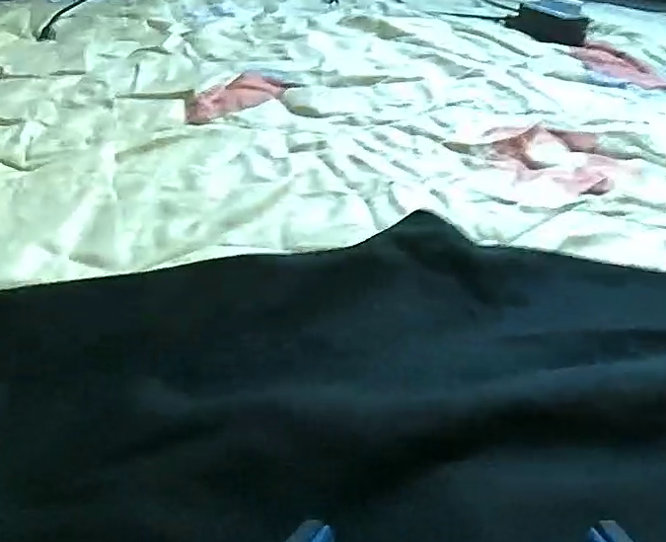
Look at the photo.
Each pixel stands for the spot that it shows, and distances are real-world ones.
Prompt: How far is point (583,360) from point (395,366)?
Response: Roughly 6.4 centimetres

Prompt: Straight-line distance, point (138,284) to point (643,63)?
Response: Roughly 56.2 centimetres

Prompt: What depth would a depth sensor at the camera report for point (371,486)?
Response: Roughly 18.3 centimetres

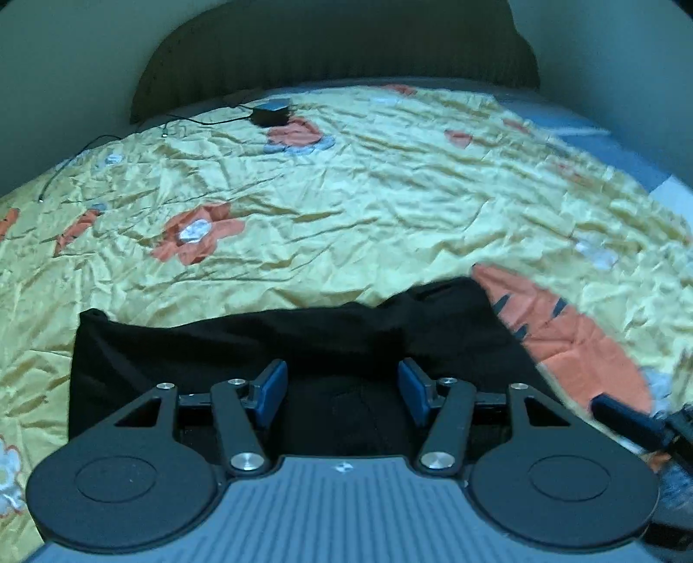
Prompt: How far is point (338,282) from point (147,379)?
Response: Roughly 15.1 centimetres

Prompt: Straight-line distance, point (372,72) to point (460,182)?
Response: Roughly 100.7 centimetres

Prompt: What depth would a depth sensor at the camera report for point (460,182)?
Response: Roughly 36.3 centimetres

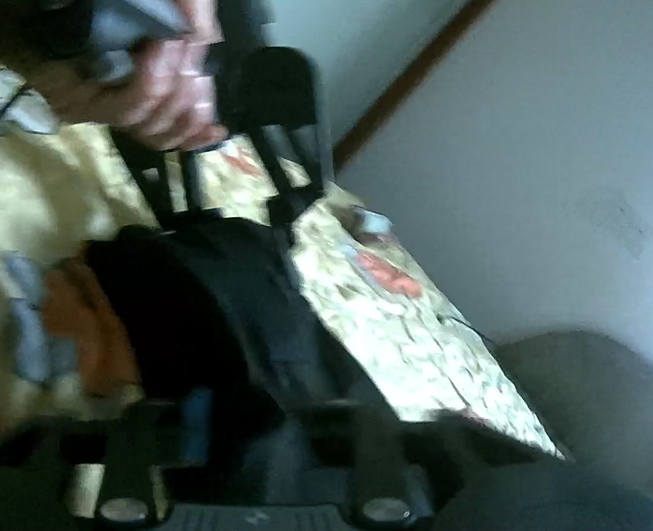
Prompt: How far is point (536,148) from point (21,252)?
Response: Roughly 126.6 centimetres

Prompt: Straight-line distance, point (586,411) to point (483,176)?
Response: Roughly 70.6 centimetres

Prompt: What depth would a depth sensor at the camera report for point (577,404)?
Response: Roughly 102.1 centimetres

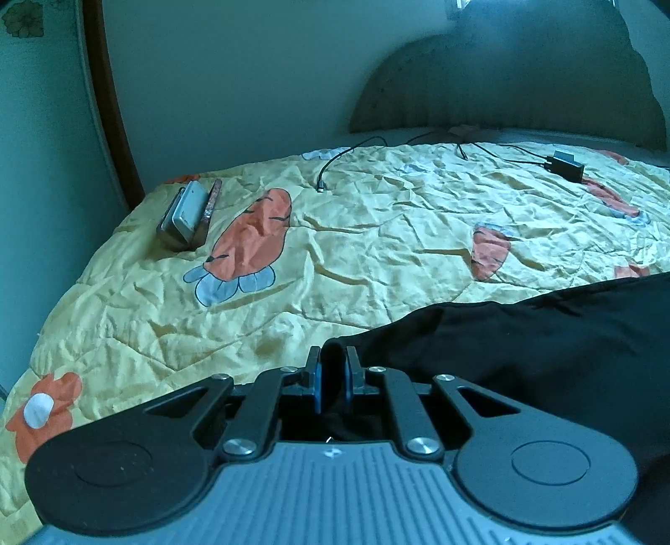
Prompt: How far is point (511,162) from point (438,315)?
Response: Roughly 47.9 centimetres

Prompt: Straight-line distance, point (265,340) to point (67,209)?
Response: Roughly 78.9 centimetres

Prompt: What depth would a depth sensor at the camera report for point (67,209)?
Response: Roughly 59.8 centimetres

